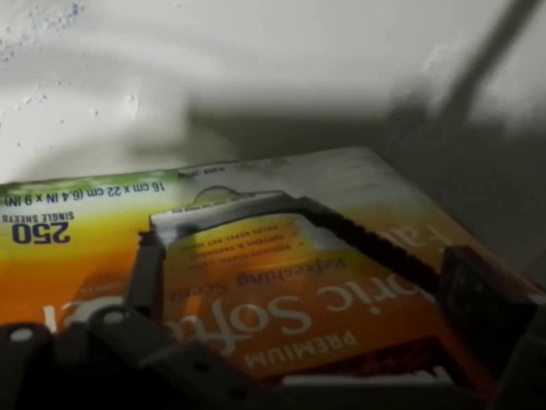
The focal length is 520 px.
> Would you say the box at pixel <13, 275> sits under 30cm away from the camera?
yes
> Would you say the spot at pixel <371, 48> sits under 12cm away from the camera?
no
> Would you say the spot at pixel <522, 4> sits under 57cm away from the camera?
yes
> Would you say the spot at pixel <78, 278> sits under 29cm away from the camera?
yes
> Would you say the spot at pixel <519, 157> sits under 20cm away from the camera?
no
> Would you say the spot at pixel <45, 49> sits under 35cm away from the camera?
yes
